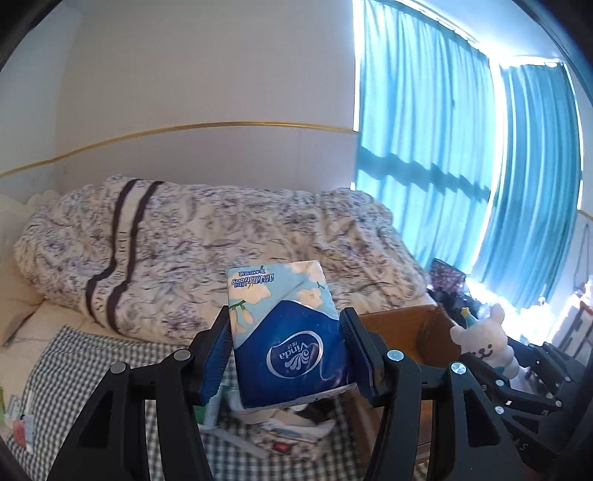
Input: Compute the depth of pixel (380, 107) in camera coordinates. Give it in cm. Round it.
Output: Approximately 112 centimetres
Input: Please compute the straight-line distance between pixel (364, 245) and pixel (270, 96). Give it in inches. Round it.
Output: Approximately 37 inches
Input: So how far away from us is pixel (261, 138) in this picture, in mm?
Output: Approximately 1094 millimetres
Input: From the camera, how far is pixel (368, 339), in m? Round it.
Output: Approximately 0.09 metres
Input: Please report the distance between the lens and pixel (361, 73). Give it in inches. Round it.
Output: Approximately 40 inches
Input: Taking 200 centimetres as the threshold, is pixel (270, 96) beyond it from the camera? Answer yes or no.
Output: No
